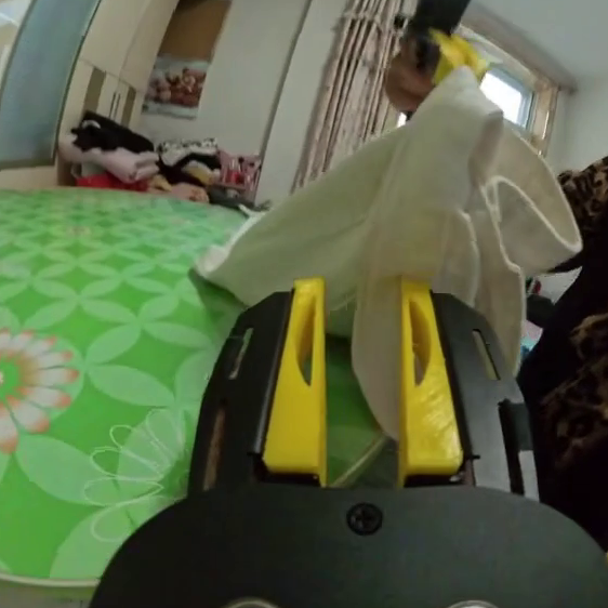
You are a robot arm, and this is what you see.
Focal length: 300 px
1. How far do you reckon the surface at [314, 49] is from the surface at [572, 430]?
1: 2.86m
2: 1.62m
1
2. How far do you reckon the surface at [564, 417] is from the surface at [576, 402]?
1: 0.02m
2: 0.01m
1
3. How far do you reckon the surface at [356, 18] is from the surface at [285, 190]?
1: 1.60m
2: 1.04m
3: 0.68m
1
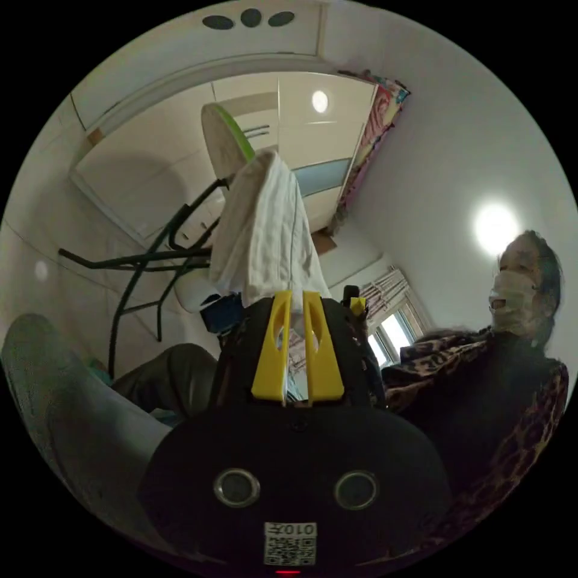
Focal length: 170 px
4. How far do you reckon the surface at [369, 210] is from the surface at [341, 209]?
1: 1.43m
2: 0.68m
2
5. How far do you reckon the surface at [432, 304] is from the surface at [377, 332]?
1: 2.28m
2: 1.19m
2
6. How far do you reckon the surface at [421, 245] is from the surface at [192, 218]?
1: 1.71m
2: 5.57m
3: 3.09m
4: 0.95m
3
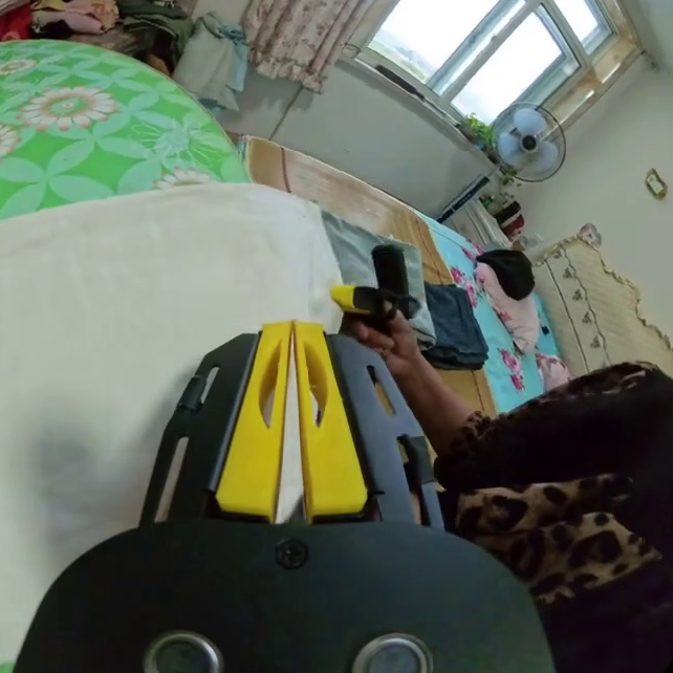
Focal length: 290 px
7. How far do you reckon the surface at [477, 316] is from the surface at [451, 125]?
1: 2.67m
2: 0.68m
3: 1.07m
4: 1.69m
4
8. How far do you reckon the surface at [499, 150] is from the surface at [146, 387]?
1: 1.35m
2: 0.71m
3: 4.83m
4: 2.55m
4
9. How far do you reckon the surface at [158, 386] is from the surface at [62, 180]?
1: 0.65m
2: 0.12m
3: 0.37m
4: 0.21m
4
